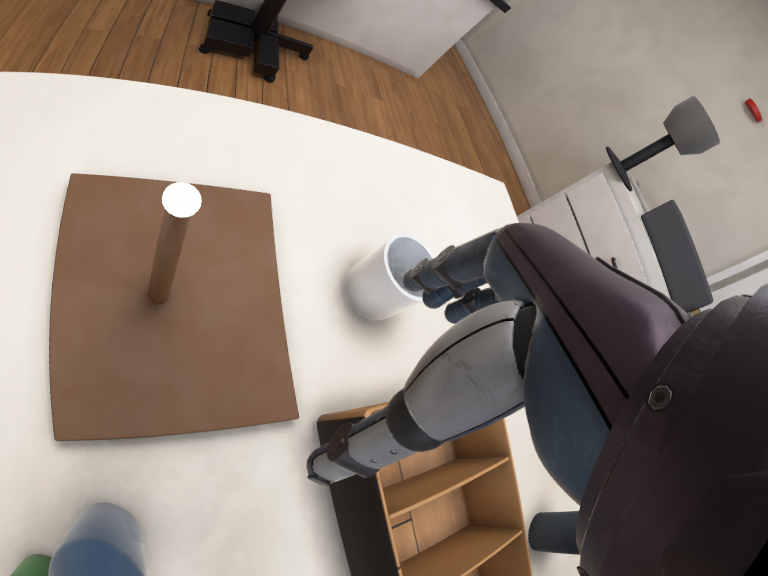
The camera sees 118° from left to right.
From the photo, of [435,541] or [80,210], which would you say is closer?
[80,210]

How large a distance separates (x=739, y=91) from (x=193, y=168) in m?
2.909

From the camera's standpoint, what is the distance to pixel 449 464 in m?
0.403

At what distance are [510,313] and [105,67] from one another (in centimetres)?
171.3

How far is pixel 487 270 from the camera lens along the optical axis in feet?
0.338

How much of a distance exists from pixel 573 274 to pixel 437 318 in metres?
0.434

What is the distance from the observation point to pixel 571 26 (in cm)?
229.3

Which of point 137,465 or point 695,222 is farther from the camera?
point 695,222

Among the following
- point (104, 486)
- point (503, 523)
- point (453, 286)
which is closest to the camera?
point (453, 286)

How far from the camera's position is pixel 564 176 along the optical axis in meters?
2.501

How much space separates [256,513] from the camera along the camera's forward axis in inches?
10.88

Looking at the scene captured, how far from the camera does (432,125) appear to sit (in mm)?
2233

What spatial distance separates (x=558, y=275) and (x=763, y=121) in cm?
279.4

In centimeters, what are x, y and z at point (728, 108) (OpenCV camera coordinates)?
(220.2, -114.7, 145.2)

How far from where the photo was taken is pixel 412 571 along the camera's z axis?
0.992ft

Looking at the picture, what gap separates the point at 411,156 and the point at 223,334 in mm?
440

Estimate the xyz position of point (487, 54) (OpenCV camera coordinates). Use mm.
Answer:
(995, -2245, 3006)

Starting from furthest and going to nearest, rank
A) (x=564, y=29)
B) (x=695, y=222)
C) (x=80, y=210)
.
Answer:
(x=564, y=29) > (x=695, y=222) > (x=80, y=210)

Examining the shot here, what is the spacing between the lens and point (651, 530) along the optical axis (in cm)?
2.6

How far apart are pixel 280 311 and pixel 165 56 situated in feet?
5.157

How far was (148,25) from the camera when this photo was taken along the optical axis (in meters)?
1.180

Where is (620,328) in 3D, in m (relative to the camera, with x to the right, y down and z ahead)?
(0.040, 0.007, 0.054)

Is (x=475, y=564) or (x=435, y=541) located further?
(x=435, y=541)
